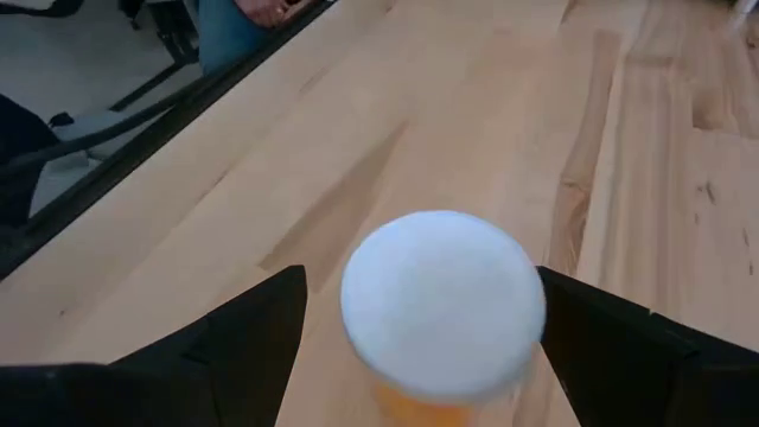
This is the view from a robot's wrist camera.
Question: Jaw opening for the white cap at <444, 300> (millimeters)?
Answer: 45 millimeters

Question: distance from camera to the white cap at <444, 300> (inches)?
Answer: 3.4 inches

